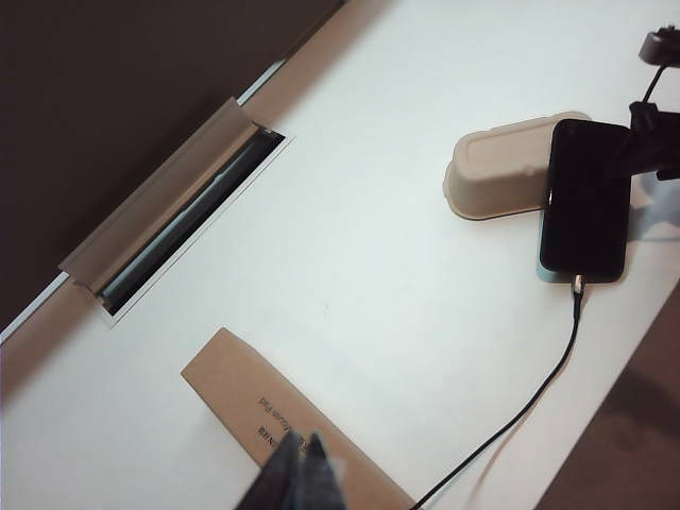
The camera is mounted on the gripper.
**Question:** Find the depth of the phone seen at 584,202. Reply in plain English.
**Answer:** It's roughly 49.5 cm from the lens.

**Question:** Find the depth of the point at 498,80. Reply in plain English.
**Answer:** It's roughly 69.0 cm from the lens.

**Question:** Find the depth of the point at 257,345. Reply in plain English.
**Answer:** It's roughly 58.7 cm from the lens.

**Question:** Find the depth of the point at 445,472. Reply in plain English.
**Answer:** It's roughly 44.8 cm from the lens.

**Question:** Find the depth of the point at 189,78. Reply in plain English.
**Answer:** It's roughly 74.5 cm from the lens.

**Question:** Find the depth of the point at 311,140. Reply in plain English.
**Answer:** It's roughly 75.2 cm from the lens.

**Question:** For this photo, is the point at 647,142 or the point at 439,338 closer to the camera? Reply in plain English.
**Answer:** The point at 647,142, by the look of it.

**Question:** How far does the point at 445,472 sit from the phone seen at 584,202? Reply in plain English.
**Answer:** Somewhere around 30.0 cm.

